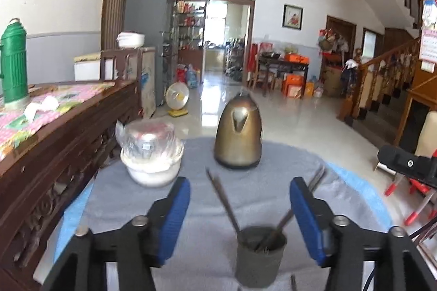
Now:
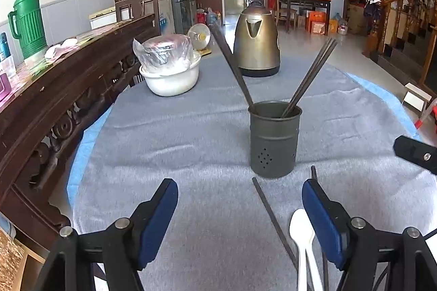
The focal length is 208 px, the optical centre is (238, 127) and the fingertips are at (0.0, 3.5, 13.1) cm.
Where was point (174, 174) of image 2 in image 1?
[163, 281]
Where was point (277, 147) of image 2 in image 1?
[262, 269]
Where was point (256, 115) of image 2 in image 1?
[246, 247]
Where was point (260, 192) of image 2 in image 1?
out of view
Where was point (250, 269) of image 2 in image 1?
out of view
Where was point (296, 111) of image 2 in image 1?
[282, 239]
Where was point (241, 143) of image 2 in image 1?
[225, 251]
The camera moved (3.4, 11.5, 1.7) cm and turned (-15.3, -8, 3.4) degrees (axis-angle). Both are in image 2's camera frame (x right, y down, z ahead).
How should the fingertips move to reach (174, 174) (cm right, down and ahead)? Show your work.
Same point in image 1: (163, 281)
Lens distortion: too large to triangulate
Depth by eye: about 33.6 cm
Right of the camera: about -10.9 cm
Down from the camera: about 8.0 cm
Offset = (right, down, depth) - fingertips = (-10.9, 8.0, 33.6) - (0.0, 3.5, 13.1) = (-10.9, 4.5, 20.5) cm
Between the fingers? no
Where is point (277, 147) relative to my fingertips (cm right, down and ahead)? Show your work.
Same point in image 1: (262, 269)
Lens distortion: too large to triangulate
Depth by eye: about 29.0 cm
Right of the camera = (x - centre x) * depth / focal length = (277 - 238) * 29.0 / 208 = 5.4 cm
Down from the camera = (y - centre y) * depth / focal length = (147 - 127) * 29.0 / 208 = 2.8 cm
Offset = (right, down, depth) - fingertips = (5.4, 2.8, 29.0) - (0.0, 3.5, 13.1) = (5.4, -0.7, 15.9) cm
Between the fingers? no
